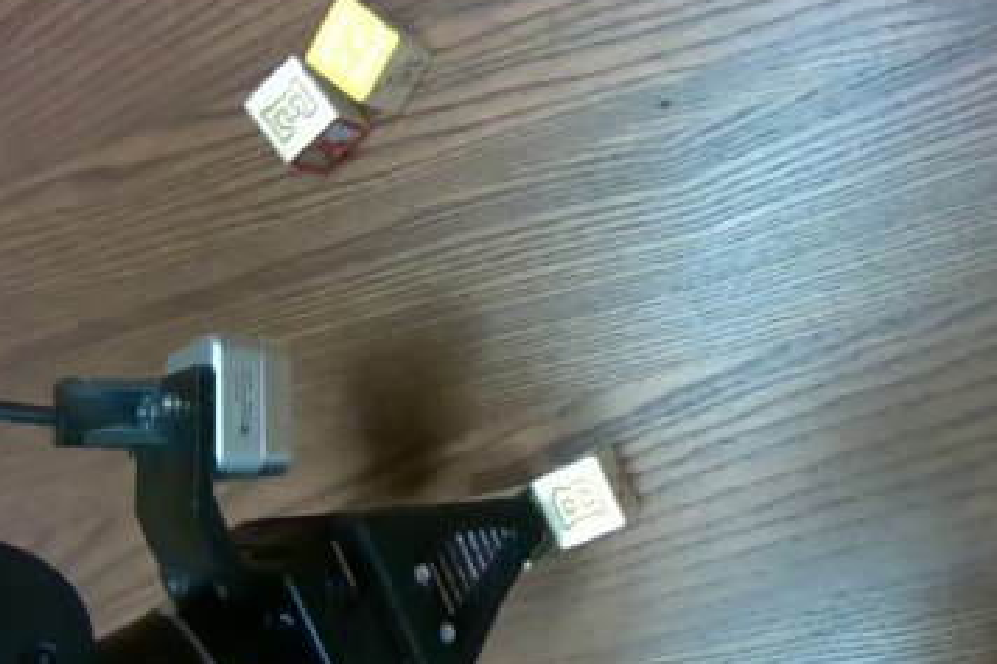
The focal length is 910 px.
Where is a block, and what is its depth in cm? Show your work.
Position in the image: (315, 124)
Edge pixels: (275, 148), (333, 91)
Size in pixels = √((333 − 275)² + (148 − 91)²) = 81 px
Actual size ≈ 3.3 cm
Depth = focal length × actual size ÷ size in pixels = 910 × 3.3 ÷ 81 = 37.1 cm
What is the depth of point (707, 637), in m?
0.39
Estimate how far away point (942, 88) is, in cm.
32.8
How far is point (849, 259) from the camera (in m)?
0.35
